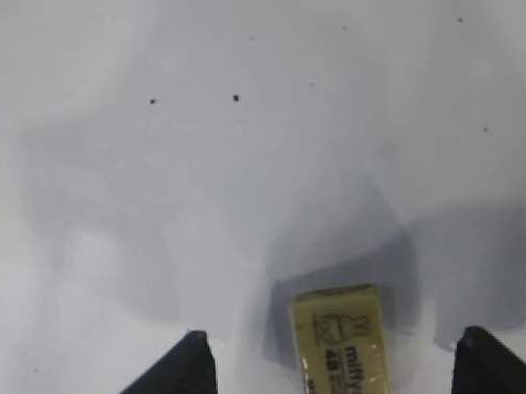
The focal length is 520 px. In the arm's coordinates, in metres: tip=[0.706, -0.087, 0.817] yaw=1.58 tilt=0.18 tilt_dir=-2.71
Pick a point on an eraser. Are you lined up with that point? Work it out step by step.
Eraser: pixel (343, 354)
Where the gripper would land: (331, 341)
Offset right in the picture ≈ 0.003 m
Offset up in the picture ≈ -0.003 m
Picture right, in the arm's axes = (cos(yaw), sin(yaw)) = (cos(1.58), sin(1.58)) = (-0.009, 1.000)
Picture up, in the arm's axes = (-sin(yaw), cos(yaw)) = (-1.000, -0.009)
Move = offset right · picture right + offset up · picture up = 0.003 · (-0.009, 1.000) + (-0.003) · (-1.000, -0.009) = (0.003, 0.003) m
New position = tip + move = (0.706, -0.087) + (0.003, 0.003) = (0.709, -0.084) m
Distance to move = √(0.003² + 0.003²) = 0.004 m
Lined up (within 0.02 m)? 0.004 < 0.02, so yes
